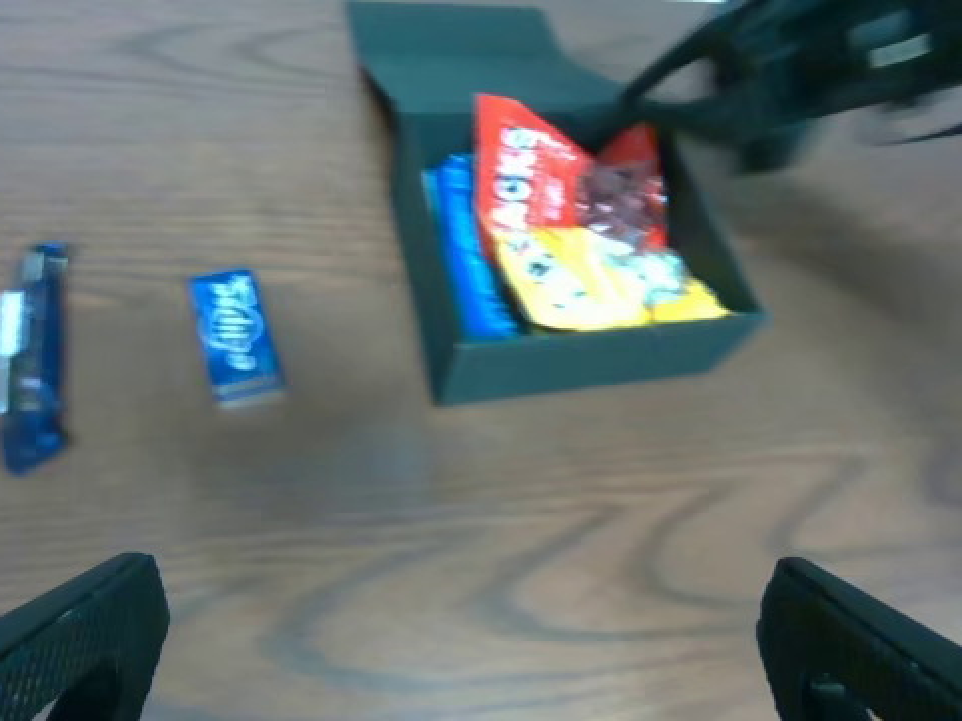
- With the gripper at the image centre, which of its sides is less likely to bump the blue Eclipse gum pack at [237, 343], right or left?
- right
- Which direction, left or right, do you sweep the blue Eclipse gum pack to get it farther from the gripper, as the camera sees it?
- left
